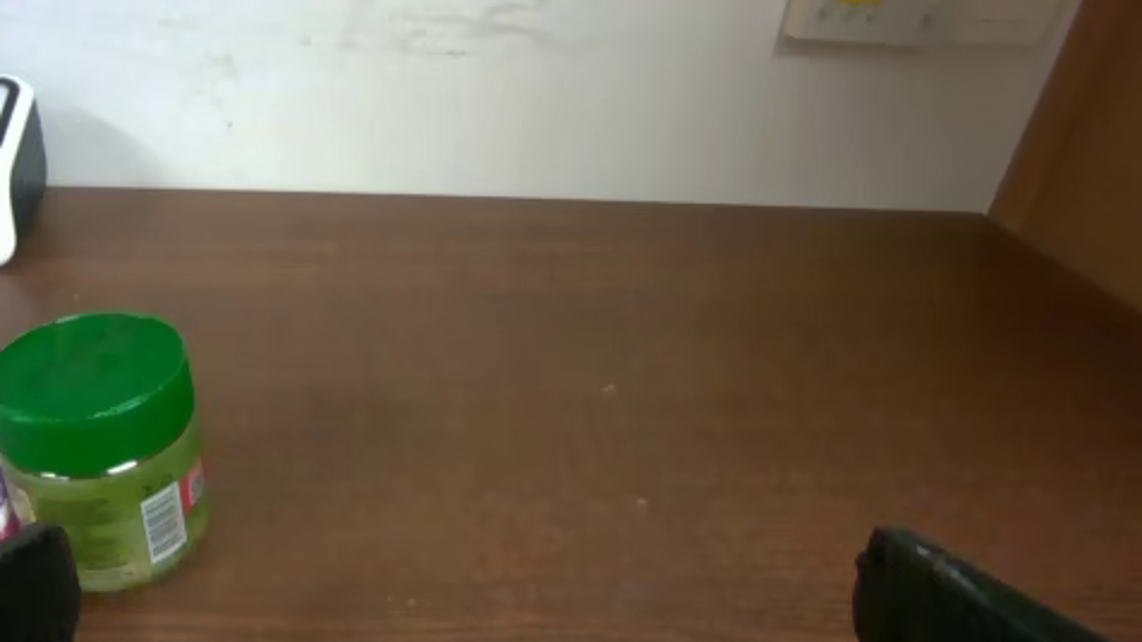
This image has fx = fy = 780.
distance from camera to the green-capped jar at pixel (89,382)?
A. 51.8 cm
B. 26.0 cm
B.
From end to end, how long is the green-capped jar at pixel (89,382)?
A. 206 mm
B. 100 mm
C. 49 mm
B.
